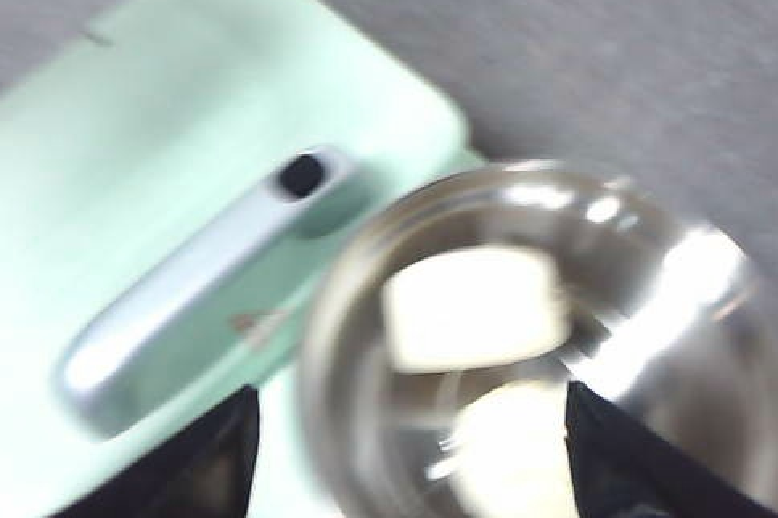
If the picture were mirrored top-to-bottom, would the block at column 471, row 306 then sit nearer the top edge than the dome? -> no
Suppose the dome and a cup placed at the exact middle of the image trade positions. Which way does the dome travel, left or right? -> left
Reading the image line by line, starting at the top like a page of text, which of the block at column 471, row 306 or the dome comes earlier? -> the block
